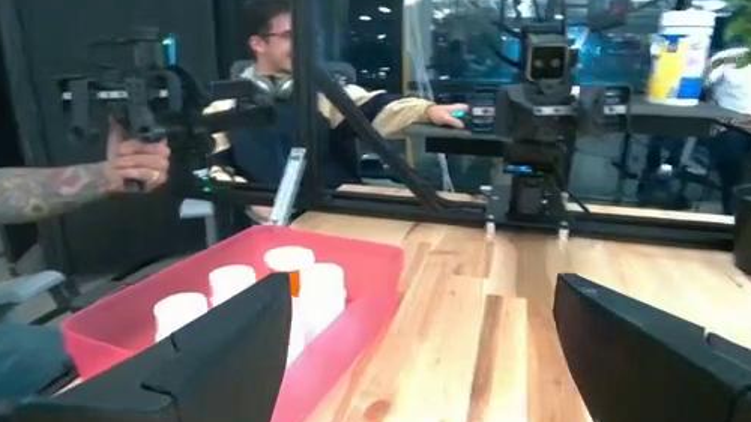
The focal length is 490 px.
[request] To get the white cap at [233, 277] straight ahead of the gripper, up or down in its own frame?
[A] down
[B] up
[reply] A
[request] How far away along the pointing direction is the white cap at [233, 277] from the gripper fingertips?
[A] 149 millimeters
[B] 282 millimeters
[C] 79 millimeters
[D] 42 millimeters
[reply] B
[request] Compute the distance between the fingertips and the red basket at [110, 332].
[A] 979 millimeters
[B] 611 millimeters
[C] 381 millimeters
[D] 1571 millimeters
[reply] C
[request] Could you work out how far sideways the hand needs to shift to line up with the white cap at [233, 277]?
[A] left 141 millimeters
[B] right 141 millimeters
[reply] A
